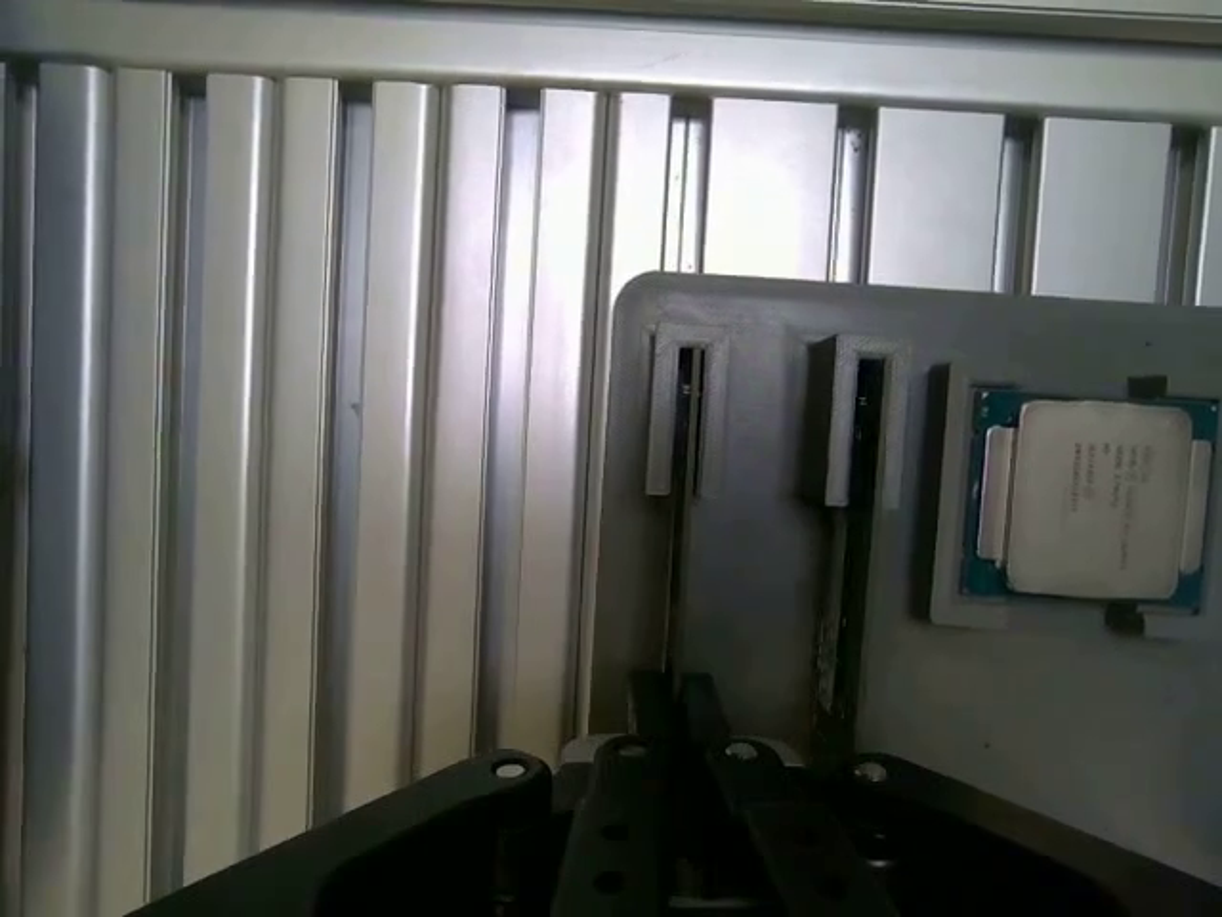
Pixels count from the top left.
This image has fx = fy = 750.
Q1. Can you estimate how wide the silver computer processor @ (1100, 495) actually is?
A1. 1.5 in.

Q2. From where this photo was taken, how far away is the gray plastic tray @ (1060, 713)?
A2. 6.8 in.

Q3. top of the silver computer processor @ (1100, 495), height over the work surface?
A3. 0.9 in.

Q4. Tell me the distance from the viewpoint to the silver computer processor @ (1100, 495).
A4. 6.2 in.

